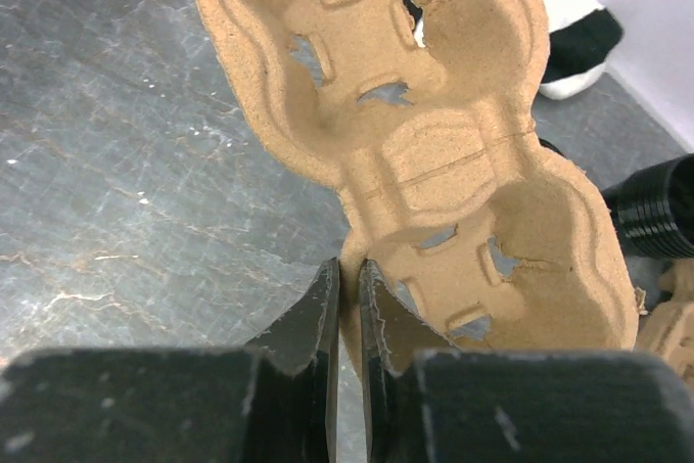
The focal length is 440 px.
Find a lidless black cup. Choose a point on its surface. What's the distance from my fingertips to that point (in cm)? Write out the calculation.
Where the fingertips would meet: pixel (350, 269), depth ≈ 15.0 cm
Lidless black cup: pixel (654, 217), depth ≈ 37.0 cm
Forward = object depth - fingertip depth = 37.0 - 15.0 = 22.0 cm
Right of the fingertips ≈ 25.4 cm
Down from the fingertips ≈ -1.8 cm
Straight-line distance = √(forward² + right² + down²) = √(22.0² + 25.4² + (-1.8)²) = 33.7 cm
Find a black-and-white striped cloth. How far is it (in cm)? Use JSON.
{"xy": [585, 29], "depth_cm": 46.8}
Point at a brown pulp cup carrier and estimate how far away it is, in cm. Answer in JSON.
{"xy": [434, 164], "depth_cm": 14.0}
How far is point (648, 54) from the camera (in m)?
0.537
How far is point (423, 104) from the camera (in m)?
0.149
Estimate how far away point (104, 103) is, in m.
0.400
